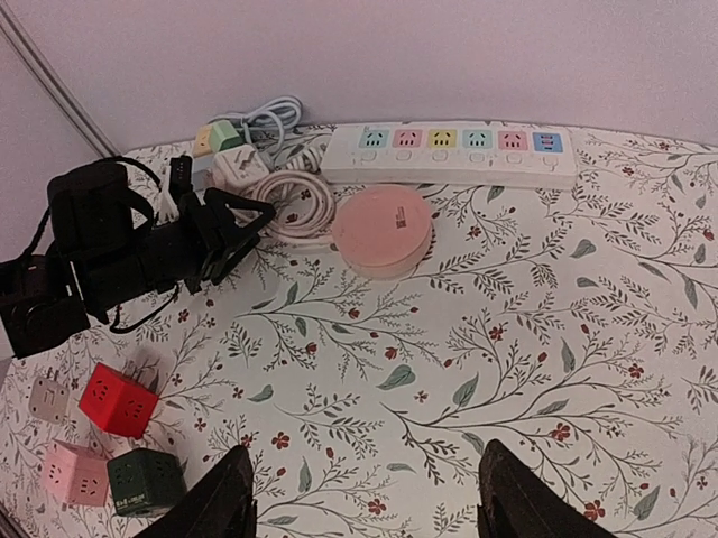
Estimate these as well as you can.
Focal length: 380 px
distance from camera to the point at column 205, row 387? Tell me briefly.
The distance from the camera to the point at column 205, row 387 is 36.4 centimeters.
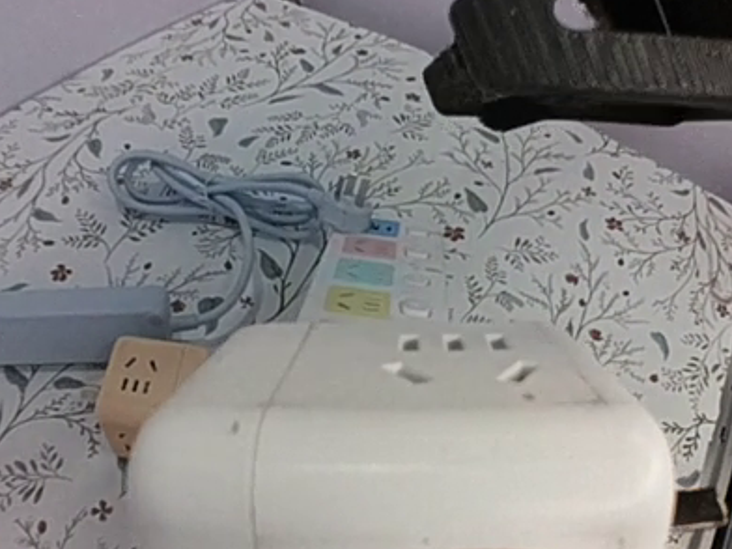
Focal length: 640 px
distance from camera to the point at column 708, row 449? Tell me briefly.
The distance from the camera to the point at column 708, row 449 is 40.5 centimeters.
